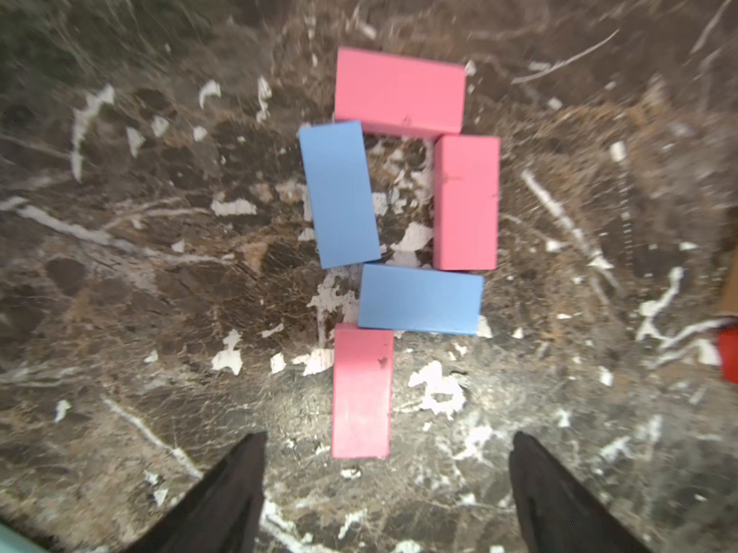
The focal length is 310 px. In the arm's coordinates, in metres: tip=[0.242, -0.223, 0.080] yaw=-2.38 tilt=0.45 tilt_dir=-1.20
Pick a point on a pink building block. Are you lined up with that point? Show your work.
Pink building block: at (362, 347)
Where the gripper would land: (368, 379)
Error right in the picture ≈ -0.002 m
Error up in the picture ≈ 0.015 m
Picture right, in the arm's axes = (cos(yaw), sin(yaw)) = (cos(-2.38), sin(-2.38)) = (-0.724, -0.690)
Picture up, in the arm's axes = (-sin(yaw), cos(yaw)) = (0.690, -0.724)
Move = error right * picture right + error up * picture up = -0.002 * (-0.724, -0.690) + 0.015 * (0.690, -0.724) = (0.012, -0.009) m
New position = tip + move = (0.242, -0.223) + (0.012, -0.009) = (0.254, -0.232) m
Length of the move = sqrt(0.012^2 + (-0.009)^2) = 0.015 m
Lined up (within 0.02 m)? 0.015 < 0.02, so yes
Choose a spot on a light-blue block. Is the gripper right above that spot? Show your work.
Light-blue block: at (331, 145)
Where the gripper would land: (368, 379)
Error right in the picture ≈ -0.015 m
Error up in the picture ≈ 0.103 m
Picture right, in the arm's axes = (cos(yaw), sin(yaw)) = (cos(-2.38), sin(-2.38)) = (-0.724, -0.690)
Picture up, in the arm's axes = (-sin(yaw), cos(yaw)) = (0.690, -0.724)
Move = error right * picture right + error up * picture up = -0.015 * (-0.724, -0.690) + 0.103 * (0.690, -0.724) = (0.082, -0.064) m
New position = tip + move = (0.242, -0.223) + (0.082, -0.064) = (0.324, -0.287) m
Length of the move = sqrt(0.082^2 + (-0.064)^2) = 0.104 m
Lined up (within 0.02 m)? 0.104 >= 0.02, so no
